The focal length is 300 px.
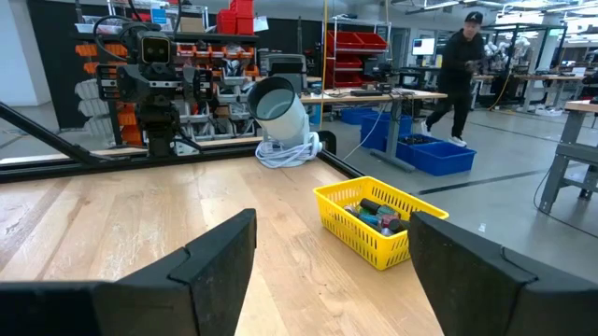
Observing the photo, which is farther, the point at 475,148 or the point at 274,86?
the point at 475,148

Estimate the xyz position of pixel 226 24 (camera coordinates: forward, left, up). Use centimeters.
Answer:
(212.2, 52.1, 101.9)

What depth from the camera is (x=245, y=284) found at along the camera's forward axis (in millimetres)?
93

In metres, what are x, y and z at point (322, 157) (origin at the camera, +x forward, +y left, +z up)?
(0.728, -0.053, 0.029)

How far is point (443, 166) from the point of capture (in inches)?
109.27

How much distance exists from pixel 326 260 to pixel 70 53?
413.8cm

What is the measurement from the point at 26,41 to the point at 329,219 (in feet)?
17.964

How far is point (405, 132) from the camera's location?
3311 mm

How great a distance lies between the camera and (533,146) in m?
3.685

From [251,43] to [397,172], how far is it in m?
1.729

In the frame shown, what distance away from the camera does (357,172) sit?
63.6 cm

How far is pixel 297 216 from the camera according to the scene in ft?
1.572

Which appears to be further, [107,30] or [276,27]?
[276,27]

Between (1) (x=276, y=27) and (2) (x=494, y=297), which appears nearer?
(2) (x=494, y=297)

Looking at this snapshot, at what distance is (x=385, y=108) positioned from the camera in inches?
127.56

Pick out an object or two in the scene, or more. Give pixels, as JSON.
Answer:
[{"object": "person", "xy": [460, 70]}]

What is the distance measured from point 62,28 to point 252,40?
2.531 metres

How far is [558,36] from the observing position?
4.741 meters
